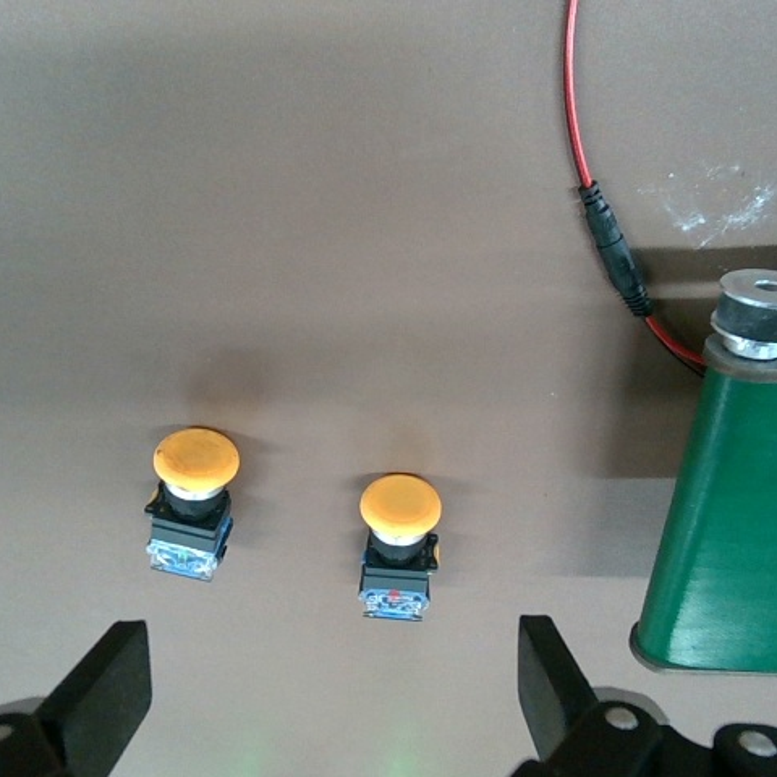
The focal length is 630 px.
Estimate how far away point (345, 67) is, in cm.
21.7
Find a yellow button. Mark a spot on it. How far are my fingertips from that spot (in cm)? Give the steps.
Where the fingertips would meet: at (338, 632), depth ≈ 16.4 cm
Yellow button: at (399, 505), depth ≈ 29.8 cm
Forward = object depth - fingertip depth = 29.8 - 16.4 = 13.4 cm
Right of the fingertips ≈ 2.1 cm
Down from the fingertips ≈ -1.0 cm
Straight-line distance = √(forward² + right² + down²) = √(13.4² + 2.1² + (-1.0)²) = 13.6 cm
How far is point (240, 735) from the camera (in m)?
0.466
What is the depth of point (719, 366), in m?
0.203
